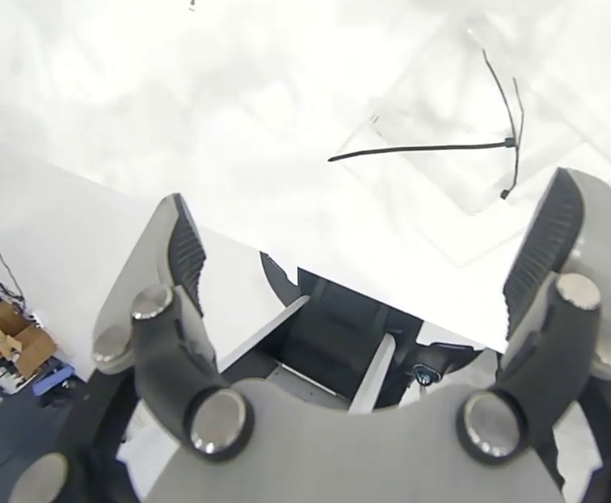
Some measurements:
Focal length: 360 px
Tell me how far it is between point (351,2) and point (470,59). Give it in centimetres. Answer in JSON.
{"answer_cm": 6.9}
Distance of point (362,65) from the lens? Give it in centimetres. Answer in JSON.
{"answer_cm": 18.2}
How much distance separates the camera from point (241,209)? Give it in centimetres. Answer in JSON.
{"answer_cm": 32.6}
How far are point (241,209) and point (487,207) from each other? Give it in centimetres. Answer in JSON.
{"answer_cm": 20.5}
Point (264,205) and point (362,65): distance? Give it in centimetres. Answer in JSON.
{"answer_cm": 15.3}
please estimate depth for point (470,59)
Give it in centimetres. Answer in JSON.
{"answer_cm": 15.1}
